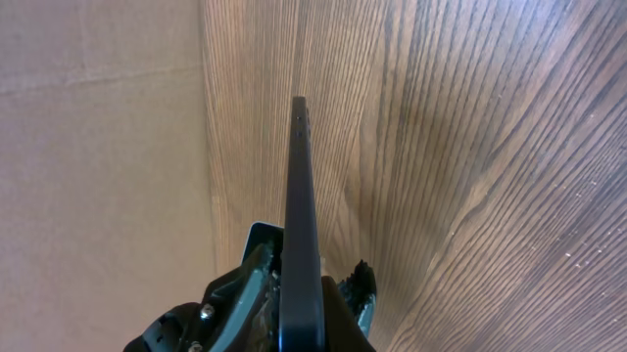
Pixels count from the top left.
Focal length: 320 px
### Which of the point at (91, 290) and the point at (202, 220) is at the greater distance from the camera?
the point at (202, 220)

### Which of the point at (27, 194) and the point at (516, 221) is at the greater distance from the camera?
the point at (27, 194)

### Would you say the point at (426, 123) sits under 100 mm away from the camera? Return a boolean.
false

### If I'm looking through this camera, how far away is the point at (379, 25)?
approx. 273 mm

